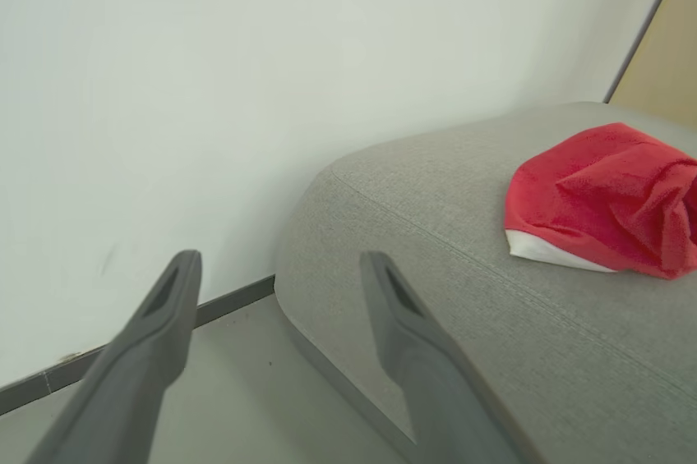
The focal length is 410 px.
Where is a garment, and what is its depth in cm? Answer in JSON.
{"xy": [627, 200], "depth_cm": 29.8}
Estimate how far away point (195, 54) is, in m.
0.432
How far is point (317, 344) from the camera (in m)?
0.515
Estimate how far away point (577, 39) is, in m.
1.040
